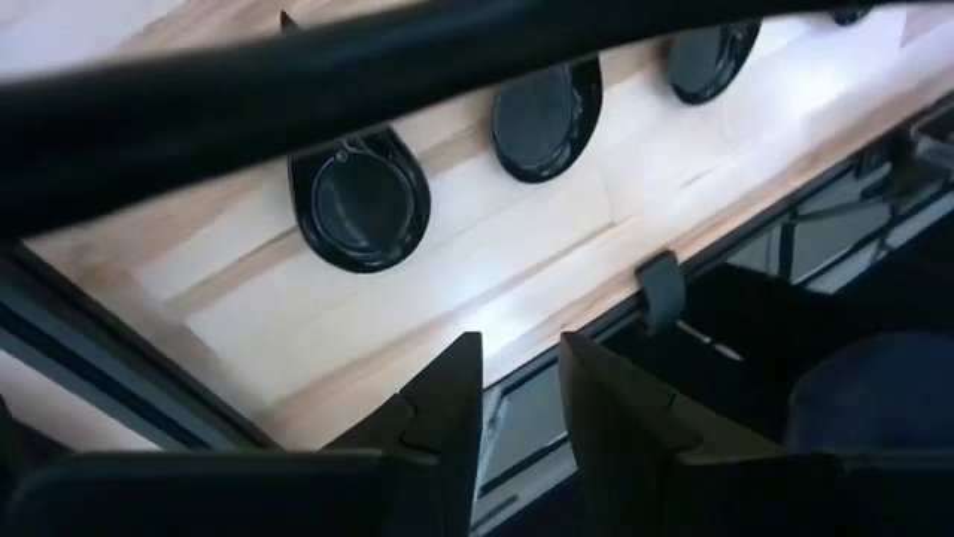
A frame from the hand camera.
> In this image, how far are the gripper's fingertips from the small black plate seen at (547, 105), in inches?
4.7 in
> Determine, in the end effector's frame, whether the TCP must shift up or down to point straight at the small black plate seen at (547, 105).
up
